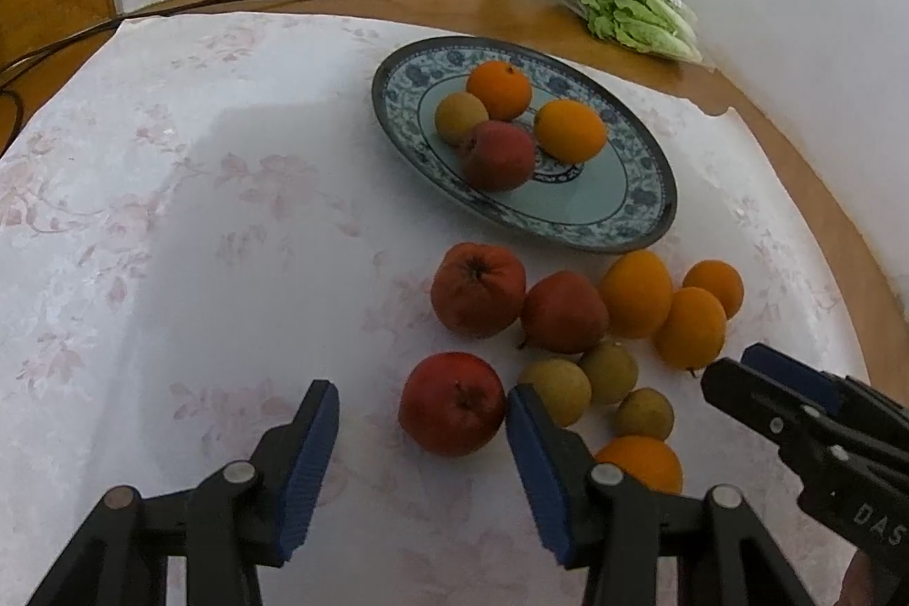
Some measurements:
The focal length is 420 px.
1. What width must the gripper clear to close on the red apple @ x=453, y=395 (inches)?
It measures about 1.1 in.
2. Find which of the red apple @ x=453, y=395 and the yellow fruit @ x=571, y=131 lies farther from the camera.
The yellow fruit, it's more distant.
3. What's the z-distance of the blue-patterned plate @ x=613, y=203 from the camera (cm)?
Maybe 20.0 cm.
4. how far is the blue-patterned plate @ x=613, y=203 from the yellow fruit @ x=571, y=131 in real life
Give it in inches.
About 1.7 in.
